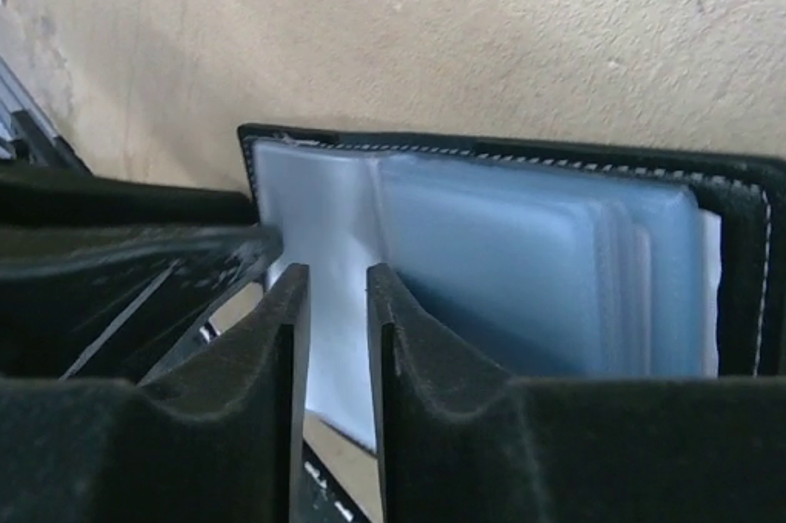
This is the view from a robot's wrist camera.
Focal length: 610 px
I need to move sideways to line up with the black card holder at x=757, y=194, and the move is 62 mm to the right.
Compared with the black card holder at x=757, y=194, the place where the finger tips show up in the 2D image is lower.
